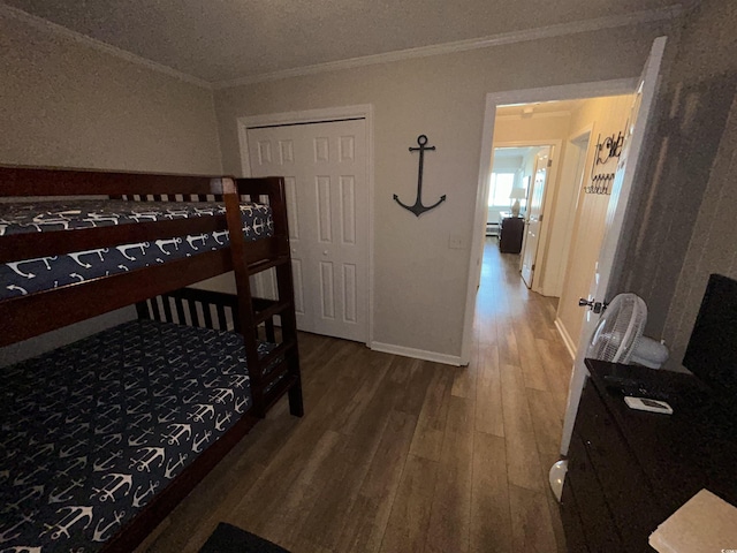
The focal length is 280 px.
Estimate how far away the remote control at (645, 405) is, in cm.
92.6
